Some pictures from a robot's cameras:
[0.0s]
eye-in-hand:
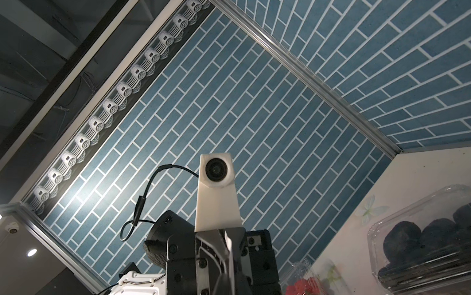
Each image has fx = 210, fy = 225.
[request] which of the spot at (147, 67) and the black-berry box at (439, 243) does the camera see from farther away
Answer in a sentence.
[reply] The spot at (147, 67) is more distant.
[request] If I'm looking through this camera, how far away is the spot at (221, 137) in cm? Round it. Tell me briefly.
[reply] Estimated at 76 cm.
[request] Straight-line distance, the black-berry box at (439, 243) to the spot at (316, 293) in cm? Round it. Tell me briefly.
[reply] Around 28 cm.
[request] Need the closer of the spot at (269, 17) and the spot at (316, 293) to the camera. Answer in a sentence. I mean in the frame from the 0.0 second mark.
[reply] It looks like the spot at (316, 293) is nearer.
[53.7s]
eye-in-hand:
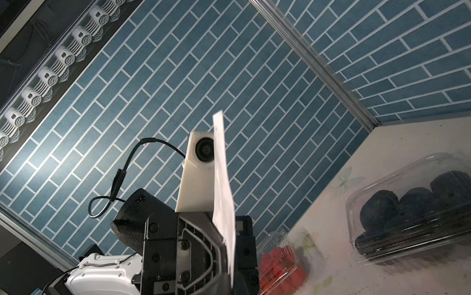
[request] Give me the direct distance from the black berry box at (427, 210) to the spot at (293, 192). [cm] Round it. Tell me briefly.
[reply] approx 45 cm
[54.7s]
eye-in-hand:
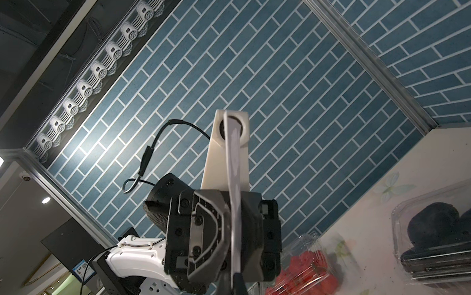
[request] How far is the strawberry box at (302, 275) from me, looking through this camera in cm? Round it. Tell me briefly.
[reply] About 51 cm from the camera.
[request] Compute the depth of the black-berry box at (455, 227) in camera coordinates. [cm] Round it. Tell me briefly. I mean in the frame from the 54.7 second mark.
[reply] Roughly 33 cm.
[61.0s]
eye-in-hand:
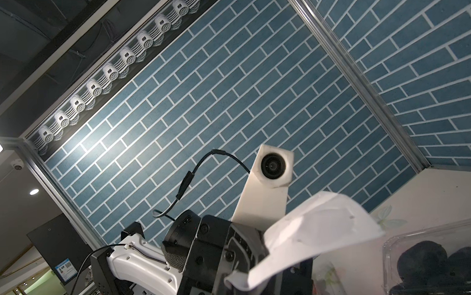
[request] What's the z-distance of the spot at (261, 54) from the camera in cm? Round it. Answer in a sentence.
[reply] It's roughly 73 cm from the lens.
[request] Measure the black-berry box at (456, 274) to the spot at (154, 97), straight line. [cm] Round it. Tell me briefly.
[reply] About 81 cm, straight-line.
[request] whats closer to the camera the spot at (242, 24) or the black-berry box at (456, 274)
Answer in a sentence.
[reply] The closer one is the black-berry box at (456, 274).
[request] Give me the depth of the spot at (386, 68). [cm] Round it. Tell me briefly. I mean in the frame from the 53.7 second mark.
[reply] Looks like 59 cm.
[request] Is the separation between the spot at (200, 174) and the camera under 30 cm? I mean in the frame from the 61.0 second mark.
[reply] no
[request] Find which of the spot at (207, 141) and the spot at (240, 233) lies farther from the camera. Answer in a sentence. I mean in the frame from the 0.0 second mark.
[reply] The spot at (207, 141) is further away.
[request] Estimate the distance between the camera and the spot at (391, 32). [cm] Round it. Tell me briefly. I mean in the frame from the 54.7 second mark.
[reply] Looks like 59 cm.
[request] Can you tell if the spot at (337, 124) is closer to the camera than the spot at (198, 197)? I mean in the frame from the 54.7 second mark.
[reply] no
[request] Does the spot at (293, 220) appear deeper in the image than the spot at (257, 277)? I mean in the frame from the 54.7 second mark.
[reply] yes
